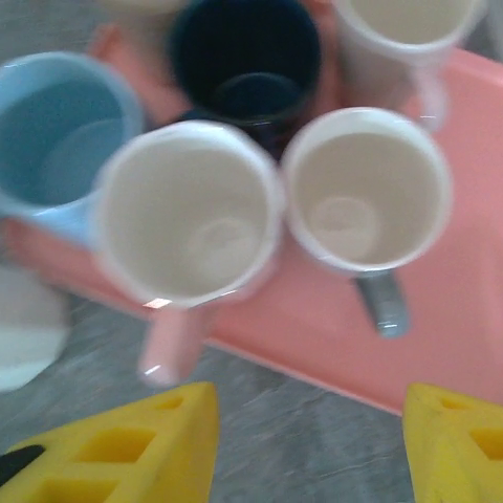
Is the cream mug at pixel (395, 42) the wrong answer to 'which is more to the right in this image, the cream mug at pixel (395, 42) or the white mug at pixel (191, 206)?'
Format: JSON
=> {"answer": "no"}
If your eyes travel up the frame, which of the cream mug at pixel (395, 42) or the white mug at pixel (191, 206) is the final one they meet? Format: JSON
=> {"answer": "the cream mug"}
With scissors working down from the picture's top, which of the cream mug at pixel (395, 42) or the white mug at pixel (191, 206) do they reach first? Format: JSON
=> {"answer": "the cream mug"}
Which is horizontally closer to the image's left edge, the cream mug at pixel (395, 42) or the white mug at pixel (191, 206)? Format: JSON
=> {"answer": "the white mug"}
